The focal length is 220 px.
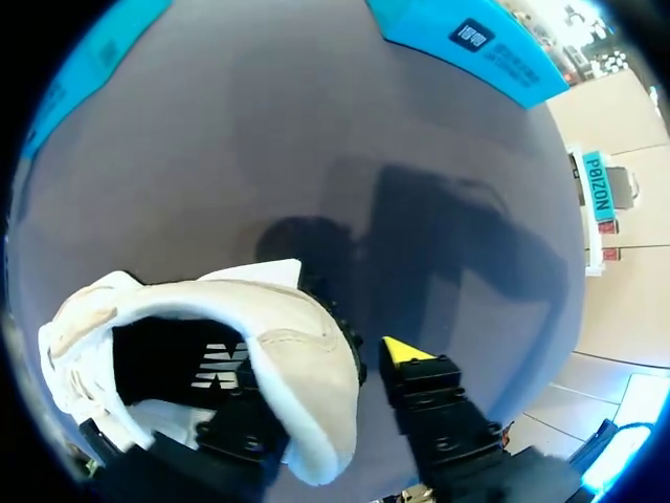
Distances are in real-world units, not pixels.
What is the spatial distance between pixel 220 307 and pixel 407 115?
0.222 m

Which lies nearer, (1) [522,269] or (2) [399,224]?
(2) [399,224]

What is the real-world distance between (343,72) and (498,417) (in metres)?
0.531

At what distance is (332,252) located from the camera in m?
0.159

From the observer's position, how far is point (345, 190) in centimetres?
16.3

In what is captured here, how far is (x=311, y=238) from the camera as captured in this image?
0.509 feet

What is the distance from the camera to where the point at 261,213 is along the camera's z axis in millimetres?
145

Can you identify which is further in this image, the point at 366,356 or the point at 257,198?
the point at 366,356

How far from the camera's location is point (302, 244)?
6.03 inches

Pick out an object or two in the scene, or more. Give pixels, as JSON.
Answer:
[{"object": "heel collar", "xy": [303, 346]}]

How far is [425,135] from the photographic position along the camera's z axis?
18.7 centimetres

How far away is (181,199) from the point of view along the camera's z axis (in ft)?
0.414

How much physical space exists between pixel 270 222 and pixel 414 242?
115mm

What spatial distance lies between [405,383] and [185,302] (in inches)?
3.91

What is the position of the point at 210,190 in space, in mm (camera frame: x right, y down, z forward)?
(-102, -50, 133)

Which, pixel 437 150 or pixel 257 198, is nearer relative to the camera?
pixel 257 198

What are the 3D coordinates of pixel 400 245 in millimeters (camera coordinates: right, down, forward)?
(41, -10, 175)

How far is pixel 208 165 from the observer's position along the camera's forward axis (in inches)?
5.20
